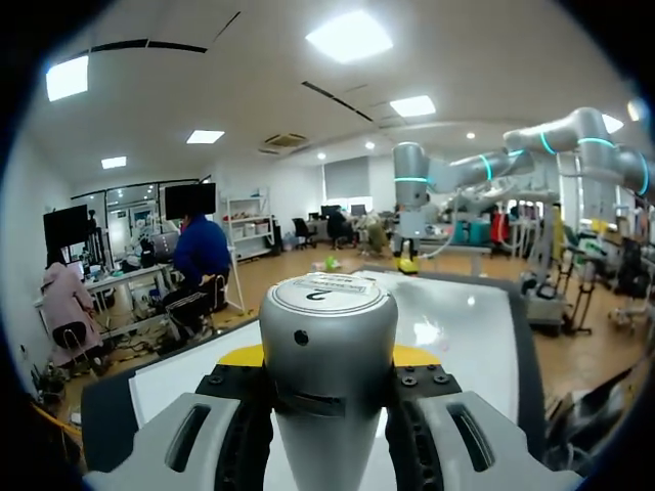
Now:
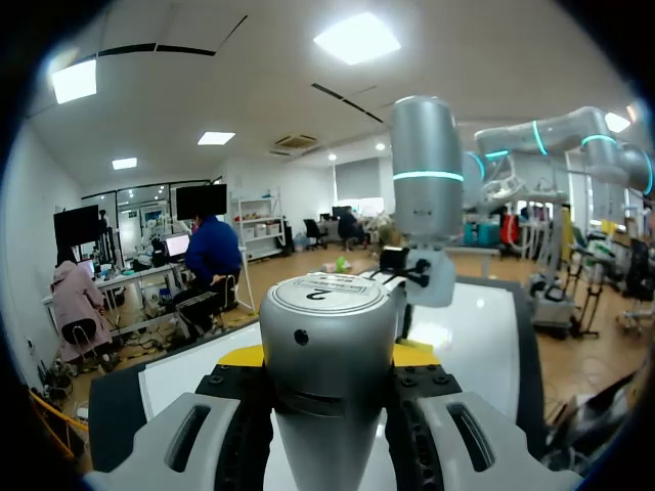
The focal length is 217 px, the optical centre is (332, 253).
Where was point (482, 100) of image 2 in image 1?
[473, 100]
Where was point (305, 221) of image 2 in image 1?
[294, 220]
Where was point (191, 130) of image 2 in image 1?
[180, 129]
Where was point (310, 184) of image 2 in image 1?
[299, 183]
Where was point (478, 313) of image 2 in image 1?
[470, 311]
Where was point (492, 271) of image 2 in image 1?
[483, 269]
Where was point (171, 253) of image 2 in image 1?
[160, 253]
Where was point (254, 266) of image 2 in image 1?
[243, 266]
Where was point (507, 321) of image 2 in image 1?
[501, 320]
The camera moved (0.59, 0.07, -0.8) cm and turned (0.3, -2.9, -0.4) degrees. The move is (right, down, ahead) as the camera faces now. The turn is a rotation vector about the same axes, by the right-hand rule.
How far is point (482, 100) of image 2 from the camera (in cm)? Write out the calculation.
Same point in image 1: (473, 100)
Lens distortion: too large to triangulate
Depth ~ 197.1 cm
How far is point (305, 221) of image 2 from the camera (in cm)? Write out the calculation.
Same point in image 1: (294, 220)
Lens distortion: small
With the camera's turn undone = (294, 220) rotated by (-0.3, 2.9, 0.4) degrees = (305, 221)
Parallax in x = 305 - 305 = 0 px, too small to triangulate
Depth ~ 573.5 cm
